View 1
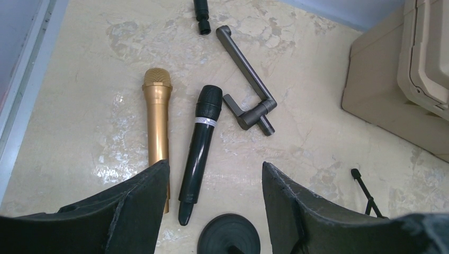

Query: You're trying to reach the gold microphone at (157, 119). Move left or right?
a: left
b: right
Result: a
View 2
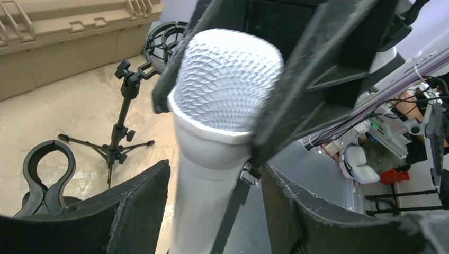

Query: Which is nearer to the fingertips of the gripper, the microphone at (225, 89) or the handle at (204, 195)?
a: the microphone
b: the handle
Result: b
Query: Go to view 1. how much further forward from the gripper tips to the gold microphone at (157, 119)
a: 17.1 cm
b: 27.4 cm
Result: a
